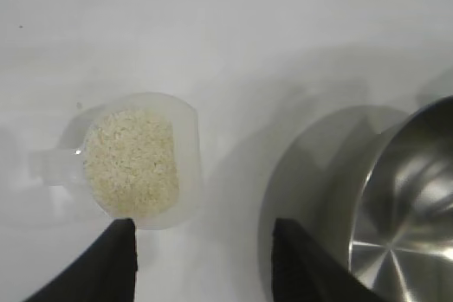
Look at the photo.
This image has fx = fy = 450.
Estimate the rice at (128, 152)'s real width, not how big it looks in the image.
Answer:
around 5.0 cm
How far does the camera sit from the rice at (128, 152)?
Answer:
around 24.2 cm
